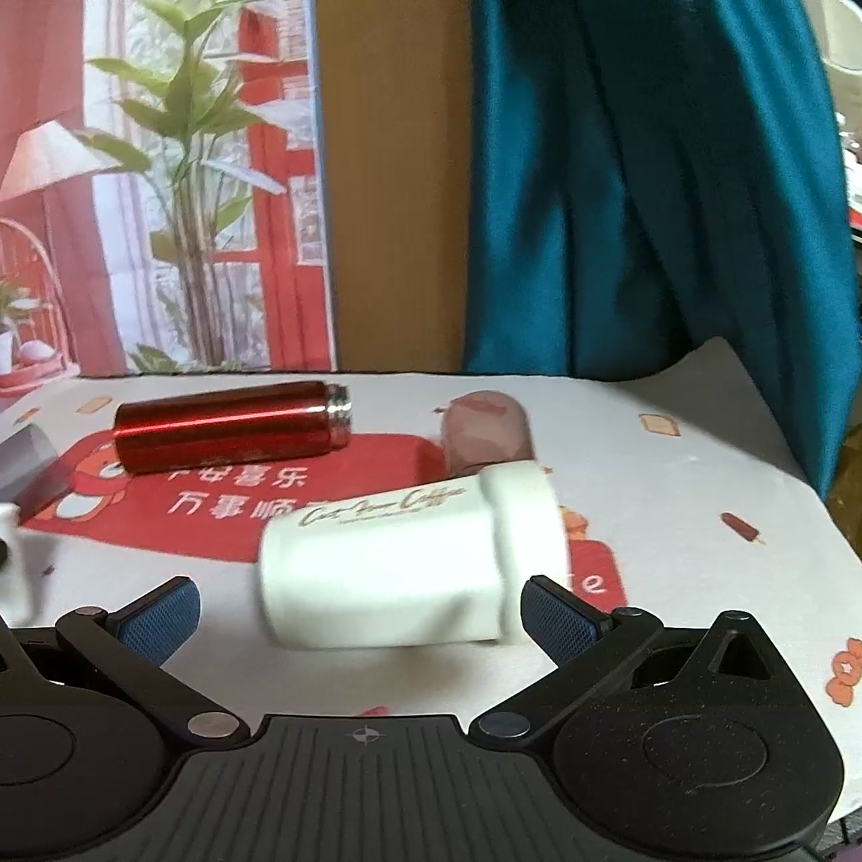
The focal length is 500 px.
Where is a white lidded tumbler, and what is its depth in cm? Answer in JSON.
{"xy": [404, 571], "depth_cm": 20.7}
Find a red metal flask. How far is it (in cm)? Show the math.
Pixel: (231, 435)
Edge pixels: (228, 390), (237, 465)
Apparent size = √((237 - 228)² + (465 - 390)²) = 76 px
True size ≈ 6.3 cm
Distance from the camera = focal length · true size / apparent size = 500 · 6.3 / 76 = 41.4 cm
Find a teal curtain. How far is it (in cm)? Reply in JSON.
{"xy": [648, 186], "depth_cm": 34.1}
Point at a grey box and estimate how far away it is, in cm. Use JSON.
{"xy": [9, 475], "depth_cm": 33.7}
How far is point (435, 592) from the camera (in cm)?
20.4
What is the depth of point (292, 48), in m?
0.555
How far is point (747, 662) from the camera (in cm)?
6.4
